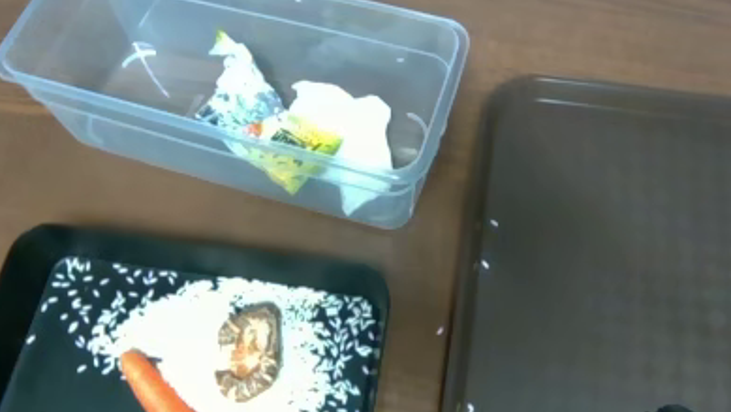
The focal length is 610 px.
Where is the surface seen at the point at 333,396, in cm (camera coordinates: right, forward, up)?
(-2.1, 40.0, -12.6)

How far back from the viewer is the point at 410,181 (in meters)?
0.370

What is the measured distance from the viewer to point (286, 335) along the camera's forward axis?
420 millimetres

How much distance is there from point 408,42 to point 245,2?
129 millimetres

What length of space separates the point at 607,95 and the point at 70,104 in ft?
1.345

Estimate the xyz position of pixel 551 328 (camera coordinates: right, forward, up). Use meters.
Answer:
(0.126, 0.416, -0.083)

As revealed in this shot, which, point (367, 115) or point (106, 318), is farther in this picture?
point (367, 115)

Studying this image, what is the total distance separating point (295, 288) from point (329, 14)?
0.200m

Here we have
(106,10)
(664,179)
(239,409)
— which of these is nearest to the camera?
(239,409)

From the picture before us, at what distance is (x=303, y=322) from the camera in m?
0.424

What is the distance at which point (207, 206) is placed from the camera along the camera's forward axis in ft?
1.549

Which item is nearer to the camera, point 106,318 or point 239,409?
point 239,409

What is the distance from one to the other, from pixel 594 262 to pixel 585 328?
0.164 feet

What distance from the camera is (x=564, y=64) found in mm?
520

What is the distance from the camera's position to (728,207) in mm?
451

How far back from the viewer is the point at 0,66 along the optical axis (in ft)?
1.369

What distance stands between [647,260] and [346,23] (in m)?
0.274

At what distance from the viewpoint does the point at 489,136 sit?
48.6 centimetres

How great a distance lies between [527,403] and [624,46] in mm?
317

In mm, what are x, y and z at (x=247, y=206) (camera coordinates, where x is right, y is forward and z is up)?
(-92, 470, 0)

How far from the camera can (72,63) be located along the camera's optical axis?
19.14 inches

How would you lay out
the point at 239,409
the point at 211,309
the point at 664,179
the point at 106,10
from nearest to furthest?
the point at 239,409, the point at 211,309, the point at 664,179, the point at 106,10

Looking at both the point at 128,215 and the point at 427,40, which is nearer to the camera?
the point at 427,40
